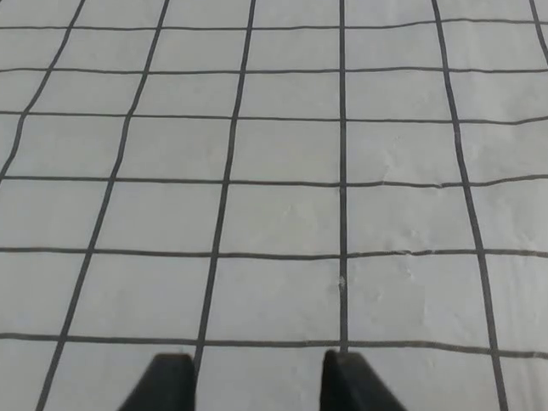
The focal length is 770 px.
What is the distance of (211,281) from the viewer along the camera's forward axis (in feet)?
0.901

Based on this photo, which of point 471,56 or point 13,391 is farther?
point 471,56

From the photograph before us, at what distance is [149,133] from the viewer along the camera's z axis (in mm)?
336

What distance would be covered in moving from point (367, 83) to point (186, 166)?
0.318 feet

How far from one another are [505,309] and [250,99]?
0.150 m

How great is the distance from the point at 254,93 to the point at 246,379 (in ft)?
0.503

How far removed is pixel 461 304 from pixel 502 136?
94 mm

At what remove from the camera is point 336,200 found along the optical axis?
0.304 meters

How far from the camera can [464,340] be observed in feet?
0.840

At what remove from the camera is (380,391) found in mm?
100

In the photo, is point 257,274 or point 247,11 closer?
point 257,274

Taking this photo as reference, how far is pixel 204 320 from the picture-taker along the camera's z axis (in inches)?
10.32

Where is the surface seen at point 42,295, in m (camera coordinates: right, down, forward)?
(-0.083, 0.032, 0.271)

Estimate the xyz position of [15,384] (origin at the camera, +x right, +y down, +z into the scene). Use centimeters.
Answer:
(-8.4, 5.8, 24.5)

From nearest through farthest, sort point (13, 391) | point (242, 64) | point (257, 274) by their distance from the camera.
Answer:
point (13, 391)
point (257, 274)
point (242, 64)

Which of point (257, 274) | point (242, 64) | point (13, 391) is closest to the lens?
point (13, 391)

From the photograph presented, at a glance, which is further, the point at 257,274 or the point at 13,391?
the point at 257,274

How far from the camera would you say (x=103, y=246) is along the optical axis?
28.7cm

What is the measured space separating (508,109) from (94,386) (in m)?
0.212

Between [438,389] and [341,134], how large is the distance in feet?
0.417

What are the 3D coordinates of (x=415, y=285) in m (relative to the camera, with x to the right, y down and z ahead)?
(0.050, 0.028, 0.273)

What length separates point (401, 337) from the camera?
0.257 meters

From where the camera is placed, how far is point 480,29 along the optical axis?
38.9 centimetres
